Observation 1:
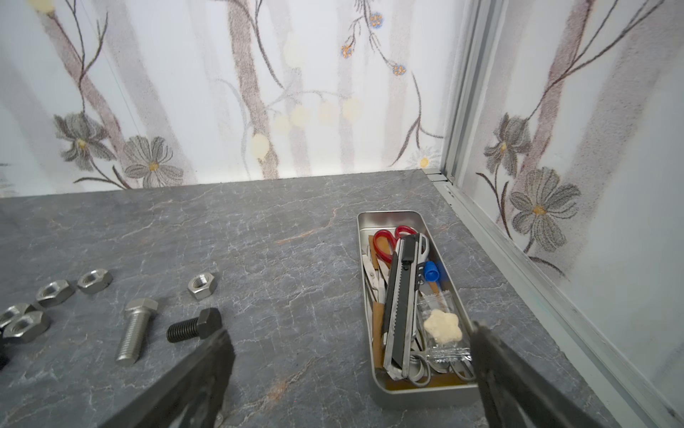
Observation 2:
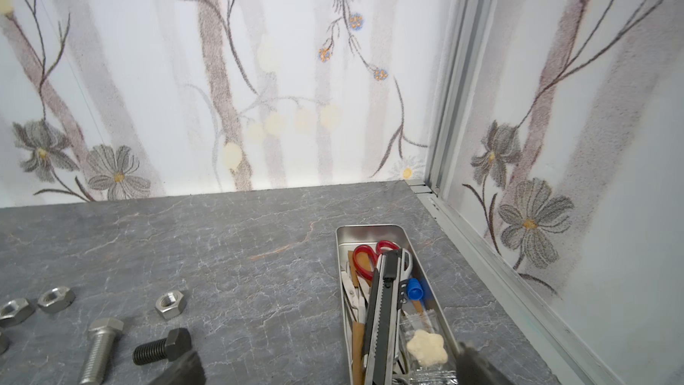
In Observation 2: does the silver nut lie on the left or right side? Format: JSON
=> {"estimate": "left"}
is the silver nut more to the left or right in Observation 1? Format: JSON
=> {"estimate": "left"}
